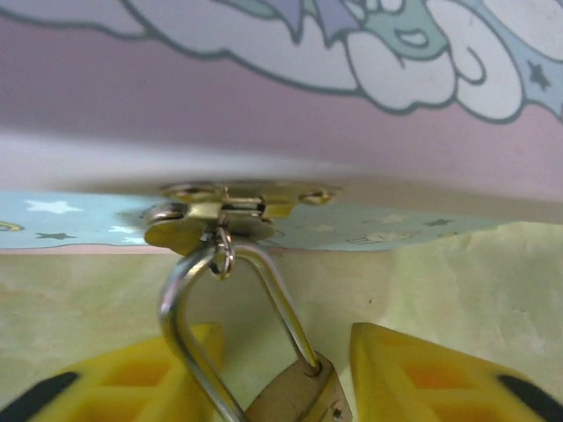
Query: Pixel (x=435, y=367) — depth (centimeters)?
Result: 7.0 cm.
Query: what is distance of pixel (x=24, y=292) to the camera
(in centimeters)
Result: 8.1 cm.
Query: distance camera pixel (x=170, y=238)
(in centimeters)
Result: 6.1 cm.
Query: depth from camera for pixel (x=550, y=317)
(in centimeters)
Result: 16.2 cm.
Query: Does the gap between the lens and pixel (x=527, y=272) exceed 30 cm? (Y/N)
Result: N.
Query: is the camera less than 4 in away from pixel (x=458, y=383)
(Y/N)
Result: Y.
